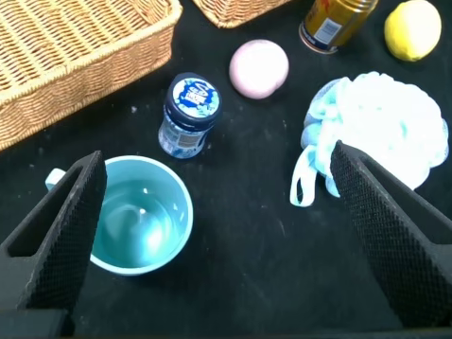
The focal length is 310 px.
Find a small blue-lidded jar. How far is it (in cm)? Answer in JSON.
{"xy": [192, 103], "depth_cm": 25.6}
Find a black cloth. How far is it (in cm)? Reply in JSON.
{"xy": [268, 274], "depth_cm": 29.3}
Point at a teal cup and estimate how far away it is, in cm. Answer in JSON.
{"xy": [146, 219], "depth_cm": 28.5}
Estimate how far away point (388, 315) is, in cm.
30.2
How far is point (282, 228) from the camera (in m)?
0.314
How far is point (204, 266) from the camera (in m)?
0.284
